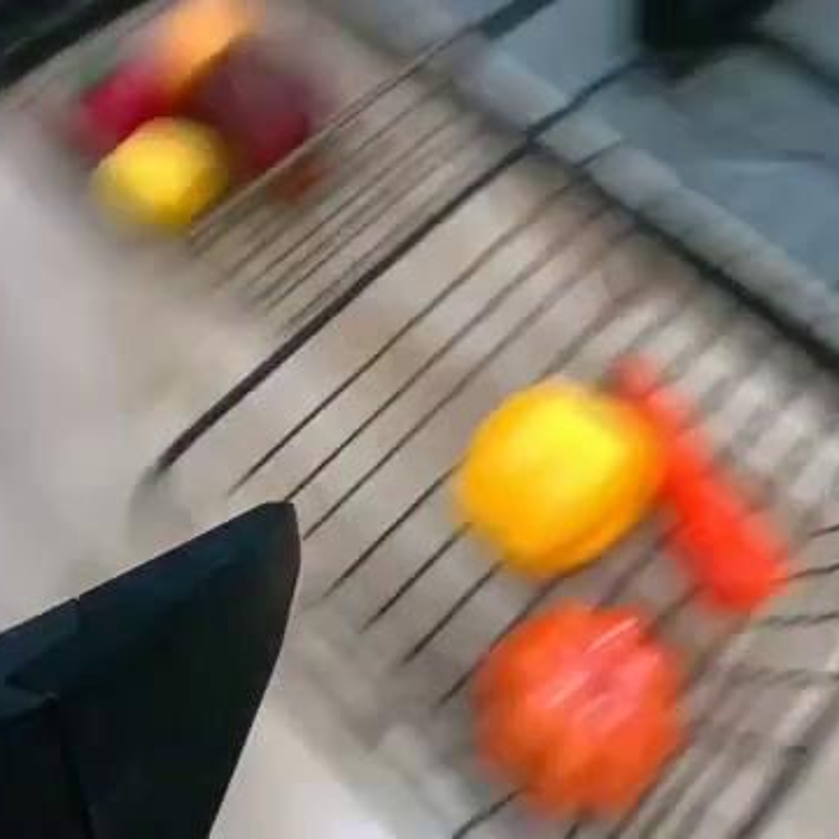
- To move the tomato at 576,684 toward the frame edge it is already nearest, should the wrist yaw left or right?
= left
- If the arm on the image's left takes whichever of the two is further left, which does it take, the plump yellow toy pepper at 161,175 or the tomato at 576,684?
= the plump yellow toy pepper
- Does the tomato at 576,684 miss out on being the less distant of it and the plump yellow toy pepper at 161,175 from the lens?
= no
- Dragging both straight at the camera, does the plump yellow toy pepper at 161,175 reach it after the tomato at 576,684?
= yes
